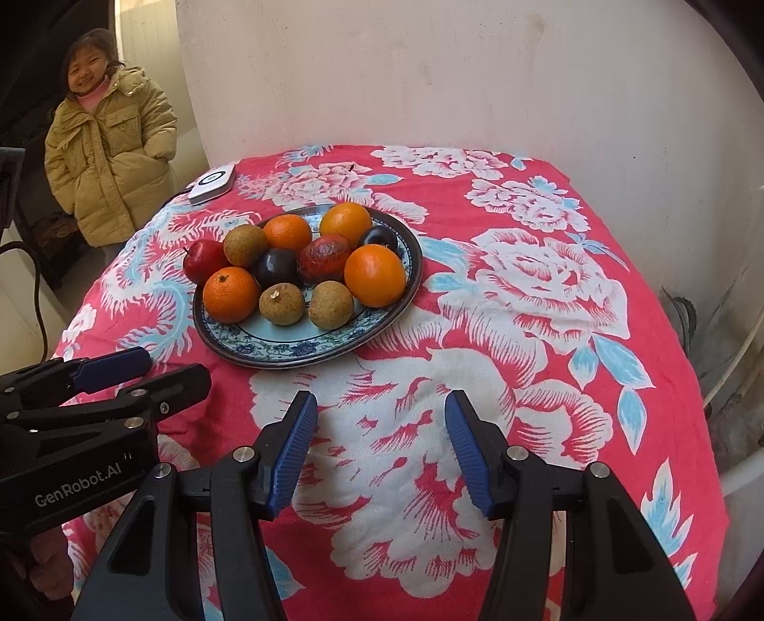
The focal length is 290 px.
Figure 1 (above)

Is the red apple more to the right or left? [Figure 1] left
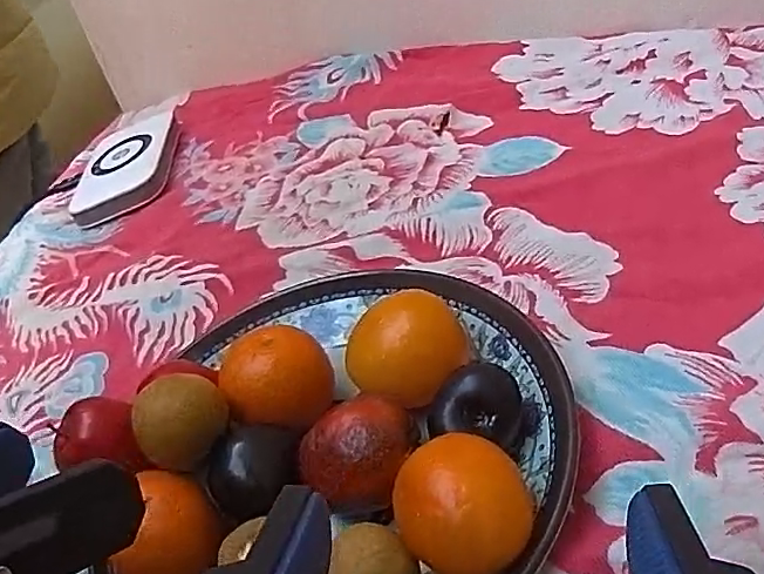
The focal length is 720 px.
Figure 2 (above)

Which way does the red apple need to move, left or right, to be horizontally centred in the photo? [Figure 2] right
